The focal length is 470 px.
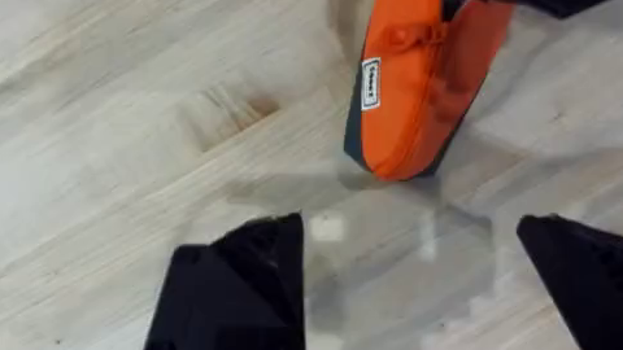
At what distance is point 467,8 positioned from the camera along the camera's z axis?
11.87 inches

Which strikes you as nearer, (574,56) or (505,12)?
(505,12)

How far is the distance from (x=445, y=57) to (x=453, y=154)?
108 millimetres

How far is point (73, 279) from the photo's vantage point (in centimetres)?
37.7

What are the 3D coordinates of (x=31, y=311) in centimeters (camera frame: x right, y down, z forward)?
(-22.6, 11.0, 37.5)

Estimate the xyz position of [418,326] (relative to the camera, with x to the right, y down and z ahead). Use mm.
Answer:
(86, 121, 376)

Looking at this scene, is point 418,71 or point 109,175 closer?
point 418,71

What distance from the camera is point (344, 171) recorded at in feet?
1.27

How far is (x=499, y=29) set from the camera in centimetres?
34.3

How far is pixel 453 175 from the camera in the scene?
387 mm

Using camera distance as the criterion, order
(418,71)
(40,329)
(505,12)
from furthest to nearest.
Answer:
(40,329) > (505,12) > (418,71)

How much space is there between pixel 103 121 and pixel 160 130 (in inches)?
1.89

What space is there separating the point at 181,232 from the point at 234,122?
100 mm

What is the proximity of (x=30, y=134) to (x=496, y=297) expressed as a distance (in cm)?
40.3

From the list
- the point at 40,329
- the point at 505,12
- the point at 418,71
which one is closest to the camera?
the point at 418,71

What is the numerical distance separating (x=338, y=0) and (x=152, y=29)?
0.514ft

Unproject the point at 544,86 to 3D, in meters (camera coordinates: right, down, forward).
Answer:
(0.192, -0.073, 0.395)

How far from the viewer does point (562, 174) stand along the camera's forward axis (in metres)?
0.39

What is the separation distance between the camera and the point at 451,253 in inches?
15.02

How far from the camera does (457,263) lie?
0.38m

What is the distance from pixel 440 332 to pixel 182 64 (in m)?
0.30

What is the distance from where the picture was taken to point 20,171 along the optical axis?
385 mm

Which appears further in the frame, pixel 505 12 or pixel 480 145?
pixel 480 145
